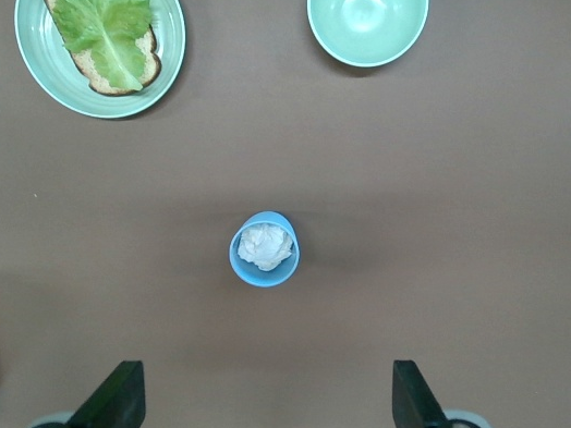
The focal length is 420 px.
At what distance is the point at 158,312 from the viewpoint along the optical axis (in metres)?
0.61

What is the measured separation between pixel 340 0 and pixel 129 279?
0.46m

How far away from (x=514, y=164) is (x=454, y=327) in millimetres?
244

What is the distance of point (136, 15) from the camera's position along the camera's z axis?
495 millimetres

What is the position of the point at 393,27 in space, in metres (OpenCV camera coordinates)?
(0.130, -0.224, 0.499)

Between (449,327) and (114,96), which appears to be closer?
(114,96)

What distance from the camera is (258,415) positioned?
2.119ft

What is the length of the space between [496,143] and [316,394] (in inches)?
17.42

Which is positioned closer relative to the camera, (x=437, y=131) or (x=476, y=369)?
(x=437, y=131)

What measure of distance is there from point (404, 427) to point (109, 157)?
0.52m

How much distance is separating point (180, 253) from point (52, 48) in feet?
0.98

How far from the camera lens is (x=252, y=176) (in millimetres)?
561

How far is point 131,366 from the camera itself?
0.472ft

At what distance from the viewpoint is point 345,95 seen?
535 mm

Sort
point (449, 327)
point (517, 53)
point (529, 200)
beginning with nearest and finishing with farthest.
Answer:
point (517, 53)
point (529, 200)
point (449, 327)

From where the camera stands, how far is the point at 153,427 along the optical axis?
65.4 cm

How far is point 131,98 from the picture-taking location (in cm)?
53.3

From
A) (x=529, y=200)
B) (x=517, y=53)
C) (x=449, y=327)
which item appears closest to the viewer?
(x=517, y=53)

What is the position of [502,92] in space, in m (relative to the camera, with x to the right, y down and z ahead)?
(0.280, -0.157, 0.531)

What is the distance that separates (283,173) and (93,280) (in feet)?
1.01

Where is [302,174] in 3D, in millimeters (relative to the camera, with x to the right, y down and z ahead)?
(23, -52, 559)

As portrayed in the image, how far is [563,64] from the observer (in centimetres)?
52.2

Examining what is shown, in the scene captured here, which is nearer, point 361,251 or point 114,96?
point 114,96
